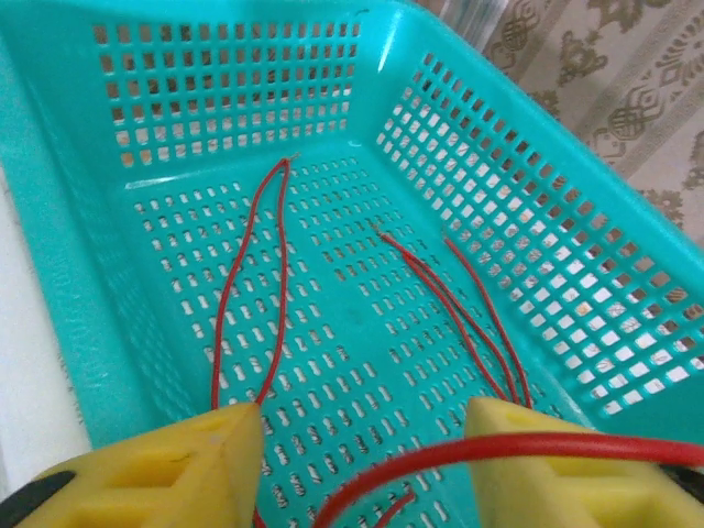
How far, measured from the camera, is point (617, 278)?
9.39 inches

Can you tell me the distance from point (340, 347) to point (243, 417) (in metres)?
0.159

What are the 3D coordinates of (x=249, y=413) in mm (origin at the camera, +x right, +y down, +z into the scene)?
(-21, 30, 86)

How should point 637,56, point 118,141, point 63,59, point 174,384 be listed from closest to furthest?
point 174,384 < point 63,59 < point 118,141 < point 637,56

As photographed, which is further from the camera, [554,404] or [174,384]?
[554,404]

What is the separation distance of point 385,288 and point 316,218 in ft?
0.224

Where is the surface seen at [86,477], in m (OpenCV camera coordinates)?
(-0.040, 0.032, 0.063)

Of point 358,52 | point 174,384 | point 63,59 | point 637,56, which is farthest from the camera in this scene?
point 637,56

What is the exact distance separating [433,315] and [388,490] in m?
0.107

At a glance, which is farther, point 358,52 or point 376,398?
point 358,52

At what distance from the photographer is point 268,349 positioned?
22.7 cm

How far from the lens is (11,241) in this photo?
0.112 metres

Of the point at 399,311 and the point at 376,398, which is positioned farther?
the point at 399,311

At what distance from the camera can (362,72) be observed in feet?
1.034

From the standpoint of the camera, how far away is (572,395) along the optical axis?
10.24 inches

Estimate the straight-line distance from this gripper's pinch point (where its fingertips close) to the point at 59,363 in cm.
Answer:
7.1

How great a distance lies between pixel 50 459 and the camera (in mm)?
88

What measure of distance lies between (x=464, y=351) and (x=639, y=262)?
0.107 meters

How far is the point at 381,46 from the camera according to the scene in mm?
305

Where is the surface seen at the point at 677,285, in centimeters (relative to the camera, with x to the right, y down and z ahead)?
(16.3, 1.1, 21.5)

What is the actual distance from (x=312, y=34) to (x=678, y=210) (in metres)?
0.325

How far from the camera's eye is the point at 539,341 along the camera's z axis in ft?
0.894

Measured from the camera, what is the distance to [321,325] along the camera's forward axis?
0.245 metres

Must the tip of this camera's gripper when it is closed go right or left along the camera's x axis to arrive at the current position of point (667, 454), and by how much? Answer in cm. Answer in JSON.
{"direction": "right", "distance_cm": 4.1}

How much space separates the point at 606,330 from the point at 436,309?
0.320ft

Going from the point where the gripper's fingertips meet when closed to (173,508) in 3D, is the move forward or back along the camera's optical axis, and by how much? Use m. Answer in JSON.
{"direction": "back", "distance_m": 0.038}

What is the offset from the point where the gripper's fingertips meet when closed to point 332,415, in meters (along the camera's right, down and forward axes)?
(-0.013, 0.042, 0.123)
